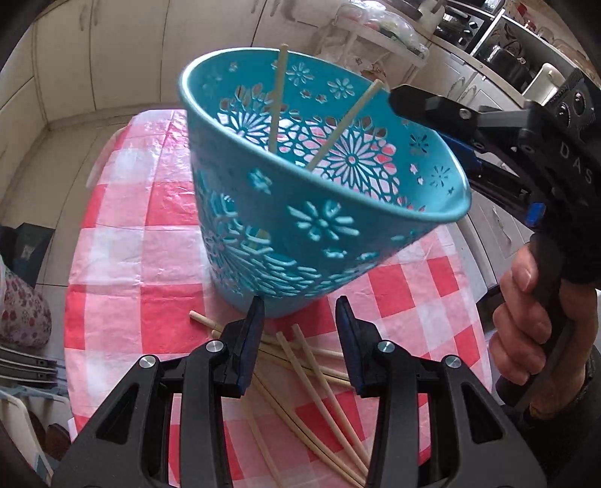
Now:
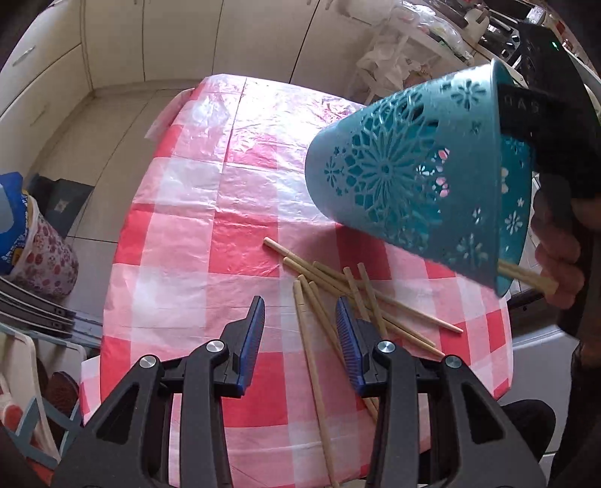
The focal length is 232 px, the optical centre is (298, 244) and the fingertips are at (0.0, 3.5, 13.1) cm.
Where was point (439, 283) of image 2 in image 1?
[395, 320]
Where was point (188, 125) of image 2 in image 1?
[112, 184]
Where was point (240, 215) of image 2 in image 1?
[165, 288]
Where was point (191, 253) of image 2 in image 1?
[125, 336]
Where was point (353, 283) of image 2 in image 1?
[287, 346]
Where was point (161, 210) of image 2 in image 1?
[93, 290]
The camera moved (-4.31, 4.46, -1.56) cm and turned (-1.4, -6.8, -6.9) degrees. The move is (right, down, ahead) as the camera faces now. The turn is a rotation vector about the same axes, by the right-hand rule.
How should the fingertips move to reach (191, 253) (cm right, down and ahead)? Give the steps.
Same point in image 1: (125, 336)
Lens distortion: too large to triangulate
Depth: about 16.5 cm
Right of the camera: about -8.3 cm
Down from the camera: about 0.8 cm
From the fingertips = (right, down, depth) - fingertips = (-8.3, 0.8, 16.5) - (0.0, 3.5, 13.1) = (-8.3, -2.7, 3.4) cm
Between the fingers? no
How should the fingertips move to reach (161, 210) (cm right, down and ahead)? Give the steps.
Same point in image 1: (93, 290)
Lens distortion: too large to triangulate
Depth: about 17.1 cm
Right of the camera: about -11.7 cm
Down from the camera: about -2.9 cm
From the fingertips = (right, down, depth) - fingertips = (-11.7, -2.9, 17.1) - (0.0, 3.5, 13.1) = (-11.7, -6.4, 4.0) cm
Between the fingers? no
